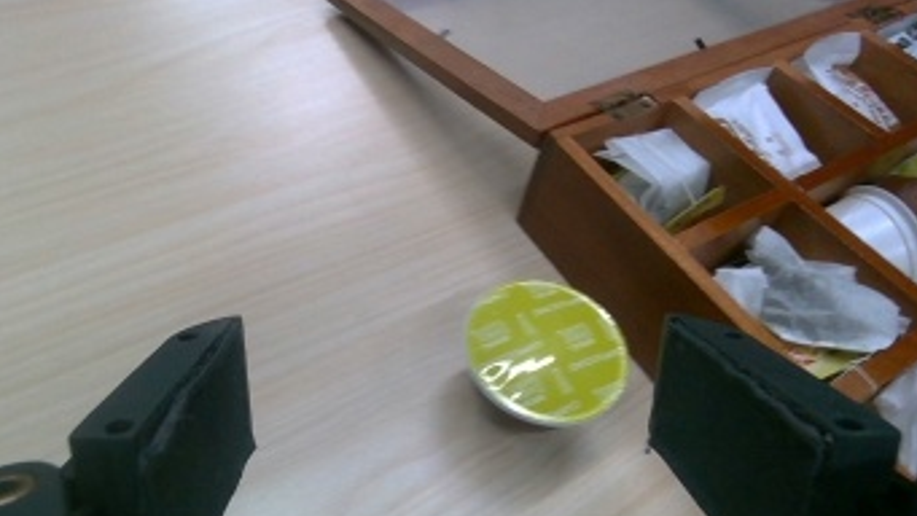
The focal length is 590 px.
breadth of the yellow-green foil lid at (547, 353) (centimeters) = 5
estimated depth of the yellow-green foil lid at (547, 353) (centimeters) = 19
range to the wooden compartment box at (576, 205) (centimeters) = 22
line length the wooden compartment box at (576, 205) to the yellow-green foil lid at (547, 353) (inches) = 3
